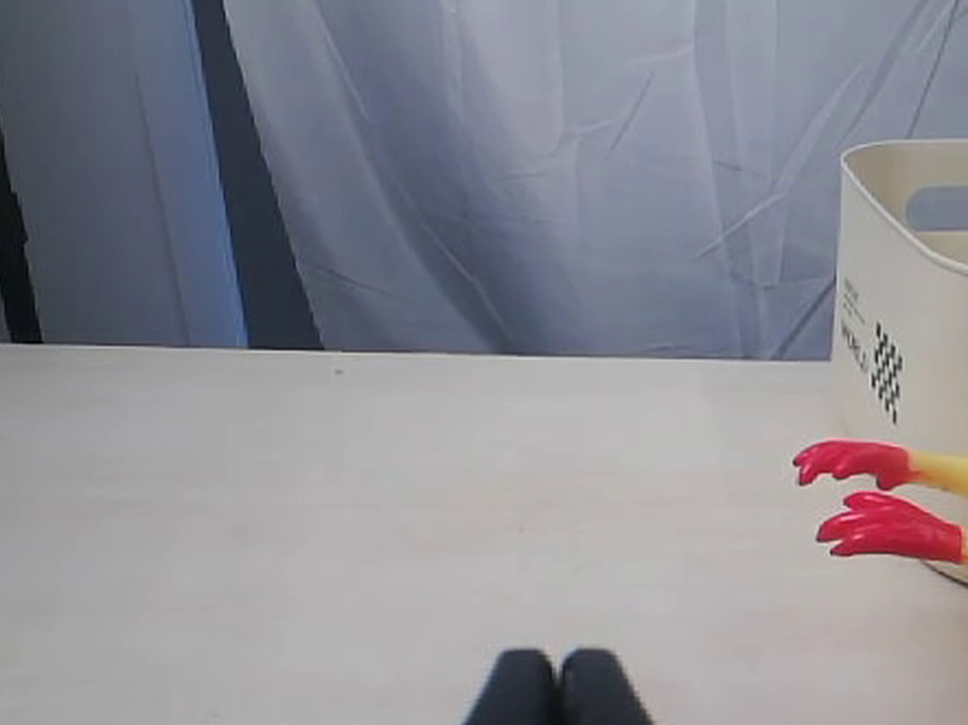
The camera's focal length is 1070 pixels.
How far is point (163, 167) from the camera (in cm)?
103.0
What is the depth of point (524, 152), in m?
0.825
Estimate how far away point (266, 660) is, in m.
0.433
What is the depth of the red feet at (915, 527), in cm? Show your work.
Physical span ≈ 4.3 cm
Endpoints: (827, 522), (963, 530)
Span in the image = sqrt((963 - 827)^2 + (530 - 522)^2) = 136 px
Depth = focal length * physical span / span in the image = 1070 * 4.3 / 136 = 33.8 cm
